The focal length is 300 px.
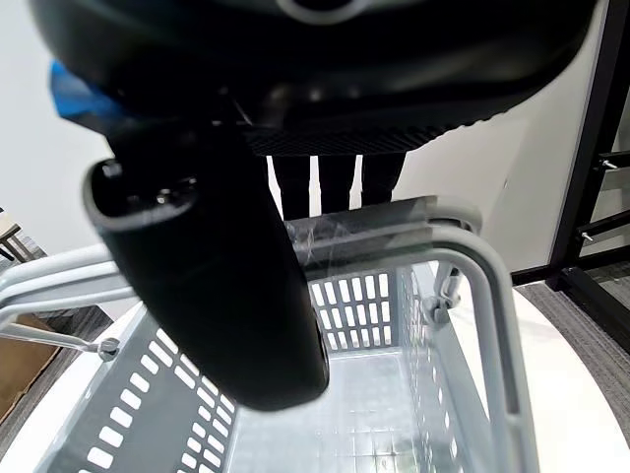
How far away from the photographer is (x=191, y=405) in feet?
0.953

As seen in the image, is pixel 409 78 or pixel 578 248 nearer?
pixel 409 78

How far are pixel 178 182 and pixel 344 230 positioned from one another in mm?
53

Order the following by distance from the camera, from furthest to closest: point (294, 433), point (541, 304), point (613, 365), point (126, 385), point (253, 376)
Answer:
point (541, 304), point (613, 365), point (294, 433), point (126, 385), point (253, 376)

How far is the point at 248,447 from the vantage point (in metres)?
0.344

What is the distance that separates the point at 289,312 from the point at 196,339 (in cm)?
2.0

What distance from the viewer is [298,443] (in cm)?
33.4

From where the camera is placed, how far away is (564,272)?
79.3cm

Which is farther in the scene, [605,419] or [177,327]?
[605,419]

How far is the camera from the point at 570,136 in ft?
2.081

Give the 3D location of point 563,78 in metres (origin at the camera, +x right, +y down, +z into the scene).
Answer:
(0.483, -0.325, 0.570)

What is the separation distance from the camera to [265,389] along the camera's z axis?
72 mm

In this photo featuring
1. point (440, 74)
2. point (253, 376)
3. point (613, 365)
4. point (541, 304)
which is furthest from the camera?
point (541, 304)

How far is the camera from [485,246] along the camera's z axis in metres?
0.090

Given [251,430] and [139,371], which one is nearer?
[139,371]

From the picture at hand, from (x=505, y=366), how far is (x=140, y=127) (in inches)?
4.90

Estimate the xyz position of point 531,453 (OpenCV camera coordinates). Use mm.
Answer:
(76, 72, 103)

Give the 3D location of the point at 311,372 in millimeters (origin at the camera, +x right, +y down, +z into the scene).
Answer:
(-1, 32, 76)

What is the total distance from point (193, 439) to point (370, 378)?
18.8 centimetres

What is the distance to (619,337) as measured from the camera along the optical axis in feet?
2.230

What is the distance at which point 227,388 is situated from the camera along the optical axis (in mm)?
72

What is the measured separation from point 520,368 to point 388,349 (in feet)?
0.849

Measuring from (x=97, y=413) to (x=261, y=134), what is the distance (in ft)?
0.831
